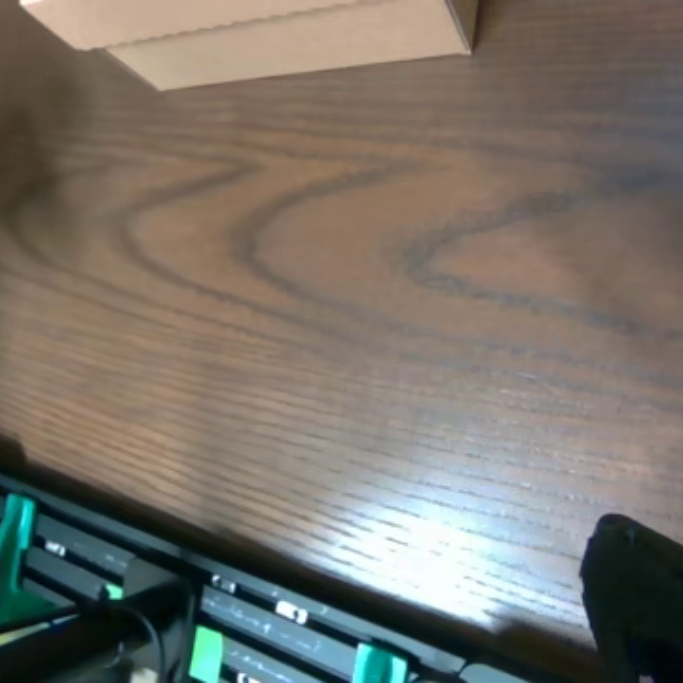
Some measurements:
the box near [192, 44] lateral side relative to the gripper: left
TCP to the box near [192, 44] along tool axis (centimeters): 27.0
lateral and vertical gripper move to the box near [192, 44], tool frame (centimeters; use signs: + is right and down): -4.6, -7.8
